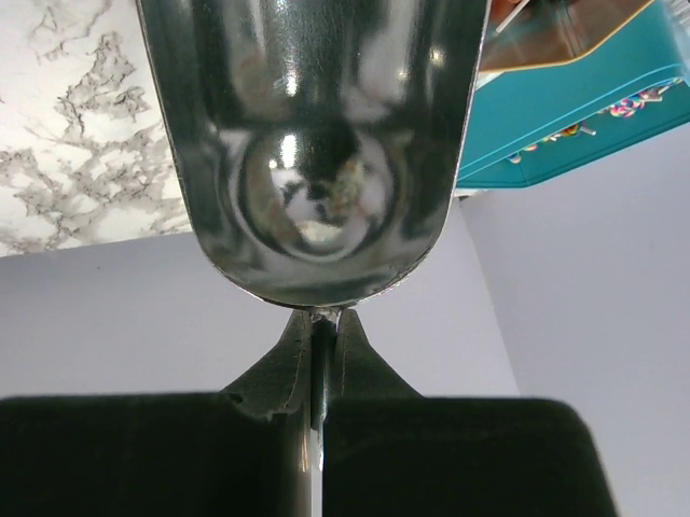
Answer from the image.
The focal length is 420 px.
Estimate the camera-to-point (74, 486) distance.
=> 30 mm
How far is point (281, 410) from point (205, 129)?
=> 55 mm
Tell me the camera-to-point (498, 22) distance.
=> 210 mm
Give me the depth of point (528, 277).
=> 719 mm
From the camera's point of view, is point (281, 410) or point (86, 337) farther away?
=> point (86, 337)
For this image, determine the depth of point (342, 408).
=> 35 mm
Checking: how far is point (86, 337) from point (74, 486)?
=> 542 mm
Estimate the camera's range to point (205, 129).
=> 82 mm
